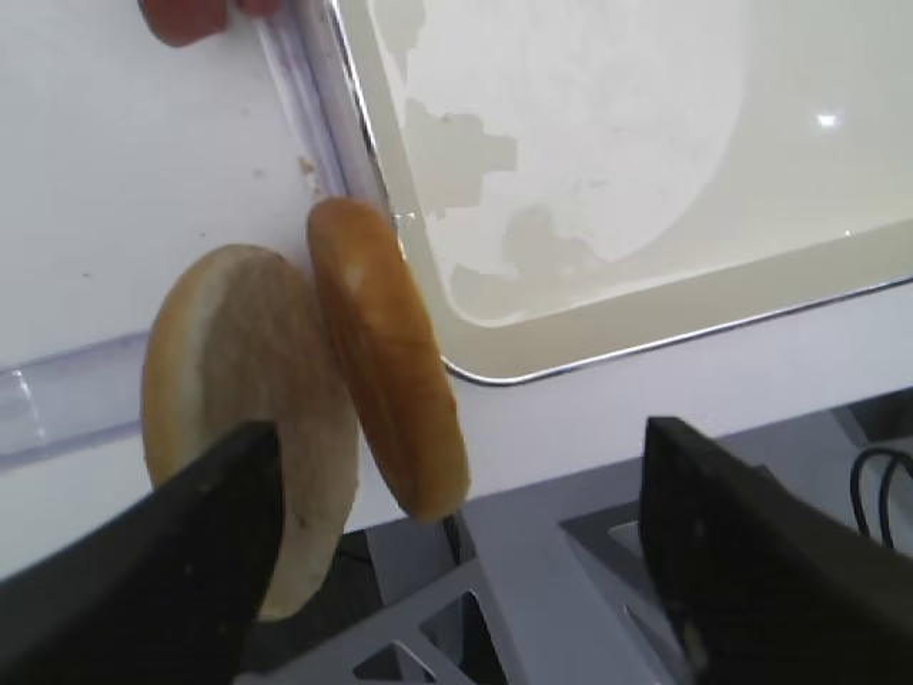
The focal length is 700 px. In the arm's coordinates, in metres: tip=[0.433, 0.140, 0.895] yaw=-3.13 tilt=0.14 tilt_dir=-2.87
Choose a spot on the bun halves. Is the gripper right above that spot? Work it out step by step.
Bun halves: at (307, 407)
Spot straight below the gripper: (443, 394)
Offset right in the picture ~ -0.033 m
Offset up in the picture ~ -0.024 m
Picture right, in the arm's axes = (cos(yaw), sin(yaw)) = (cos(-3.13), sin(-3.13)) = (-1.000, -0.012)
Picture up, in the arm's axes = (-sin(yaw), cos(yaw)) = (0.012, -1.000)
Move = offset right * picture right + offset up * picture up = -0.033 * (-1.000, -0.012) + (-0.024) * (0.012, -1.000) = (0.033, 0.024) m
Goal = tip + move = (0.433, 0.140) + (0.033, 0.024) = (0.466, 0.164) m
Length of the move = sqrt(0.033**2 + 0.024**2) = 0.041 m
Lined up (within 0.02 m)? 0.041 >= 0.02, so no
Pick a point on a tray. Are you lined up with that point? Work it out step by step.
Tray: at (642, 344)
Spot straight below the gripper: (443, 394)
Offset right in the picture ~ 0.073 m
Offset up in the picture ~ -0.020 m (measured parallel to the ground, though from here the point appears above the landing spot)
Picture right, in the arm's axes = (cos(yaw), sin(yaw)) = (cos(-3.13), sin(-3.13)) = (-1.000, -0.012)
Picture up, in the arm's axes = (-sin(yaw), cos(yaw)) = (0.012, -1.000)
Move = offset right * picture right + offset up * picture up = 0.073 * (-1.000, -0.012) + (-0.020) * (0.012, -1.000) = (-0.073, 0.019) m
Goal = tip + move = (0.433, 0.140) + (-0.073, 0.019) = (0.360, 0.159) m
Length of the move = sqrt((-0.073)**2 + 0.019**2) = 0.075 m
Lined up (within 0.02 m)? 0.075 >= 0.02, so no
